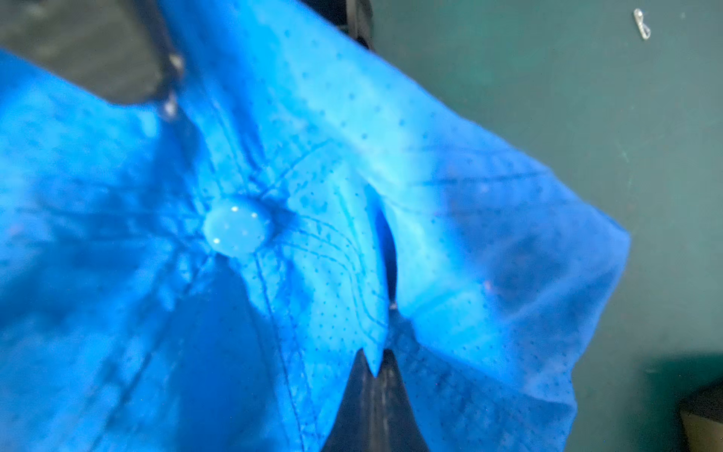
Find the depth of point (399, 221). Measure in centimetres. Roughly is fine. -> 7 centimetres
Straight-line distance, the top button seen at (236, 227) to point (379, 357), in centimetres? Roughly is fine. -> 6 centimetres
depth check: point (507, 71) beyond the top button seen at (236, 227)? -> yes
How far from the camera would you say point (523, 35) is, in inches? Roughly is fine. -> 5 inches
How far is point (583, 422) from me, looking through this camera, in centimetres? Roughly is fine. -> 11 centimetres
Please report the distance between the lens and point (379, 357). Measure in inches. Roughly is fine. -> 3 inches
